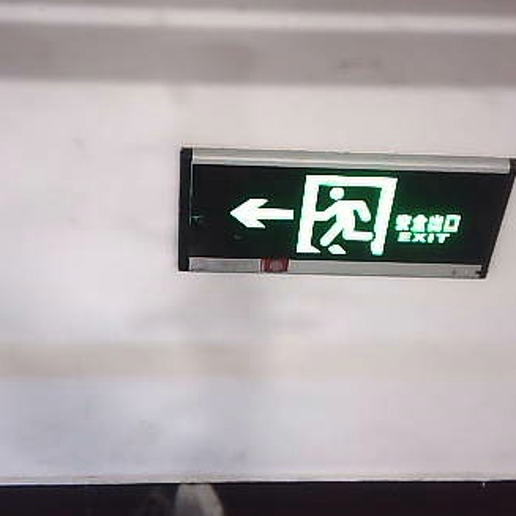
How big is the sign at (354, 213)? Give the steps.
Physical span ≈ 36.4 cm
Edge pixels: (181, 209), (502, 217)
Span in pixels = √((502 − 181)² + (217 − 209)²) = 321 px
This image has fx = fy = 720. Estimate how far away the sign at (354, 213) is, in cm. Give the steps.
Depth = focal length × physical span / span in pixels = 720 × 36.4 / 321 = 81.6 cm
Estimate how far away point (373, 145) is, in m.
0.76
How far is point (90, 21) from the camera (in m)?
0.67
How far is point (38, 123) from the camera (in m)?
0.73
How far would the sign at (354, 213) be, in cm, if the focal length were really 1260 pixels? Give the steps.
Depth = focal length × physical span / span in pixels = 1260 × 36.4 / 321 = 142.9 cm
